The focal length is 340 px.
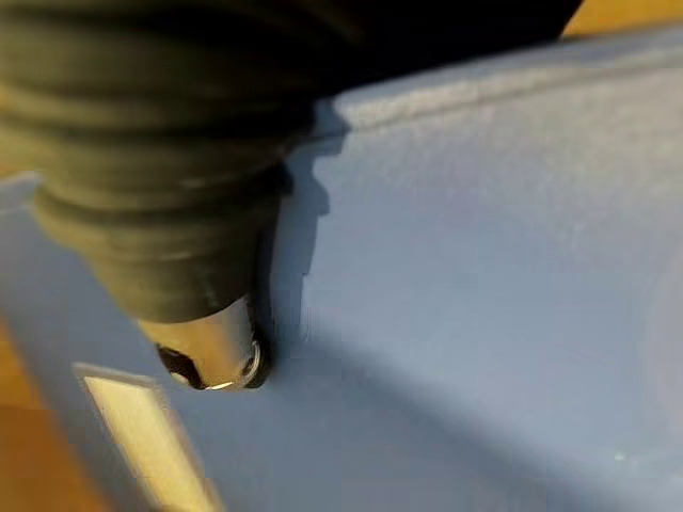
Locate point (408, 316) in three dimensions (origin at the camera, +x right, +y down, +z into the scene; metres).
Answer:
(0.020, 0.011, 0.083)

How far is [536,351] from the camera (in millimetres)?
73

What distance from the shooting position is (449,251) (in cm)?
7.3

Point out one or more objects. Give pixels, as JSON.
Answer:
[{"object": "blue cover", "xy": [479, 268]}]

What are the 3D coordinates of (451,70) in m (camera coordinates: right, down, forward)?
(0.024, -0.039, 0.065)

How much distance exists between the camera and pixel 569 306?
6.7cm

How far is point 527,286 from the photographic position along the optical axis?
6.9 centimetres

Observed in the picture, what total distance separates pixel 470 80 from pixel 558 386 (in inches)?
2.59

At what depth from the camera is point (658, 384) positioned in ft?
0.247

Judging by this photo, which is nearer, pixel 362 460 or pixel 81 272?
pixel 362 460

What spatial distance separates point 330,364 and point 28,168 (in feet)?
0.289

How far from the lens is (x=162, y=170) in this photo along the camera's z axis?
0.212 ft

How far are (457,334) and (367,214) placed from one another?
3.6cm

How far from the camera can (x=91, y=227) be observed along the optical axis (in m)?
0.075

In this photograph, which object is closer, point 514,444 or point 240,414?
point 514,444

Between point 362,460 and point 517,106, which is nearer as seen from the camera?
point 517,106

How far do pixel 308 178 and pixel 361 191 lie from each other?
0.50 inches

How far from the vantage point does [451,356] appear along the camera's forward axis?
8.3 centimetres
